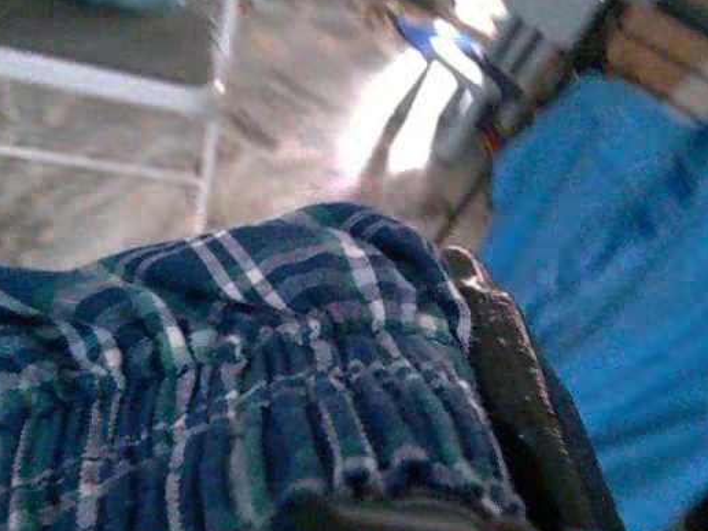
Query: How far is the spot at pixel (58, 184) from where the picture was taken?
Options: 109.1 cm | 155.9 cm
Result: 109.1 cm
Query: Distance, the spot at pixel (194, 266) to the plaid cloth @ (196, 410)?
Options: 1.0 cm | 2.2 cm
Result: 2.2 cm
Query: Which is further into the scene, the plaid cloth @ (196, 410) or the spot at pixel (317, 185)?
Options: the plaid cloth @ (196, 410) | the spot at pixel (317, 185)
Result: the spot at pixel (317, 185)
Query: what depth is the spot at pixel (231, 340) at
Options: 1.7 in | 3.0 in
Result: 3.0 in
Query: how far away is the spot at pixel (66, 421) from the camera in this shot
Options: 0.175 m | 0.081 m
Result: 0.081 m
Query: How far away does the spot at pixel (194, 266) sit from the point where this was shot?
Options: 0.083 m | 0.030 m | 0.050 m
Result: 0.083 m
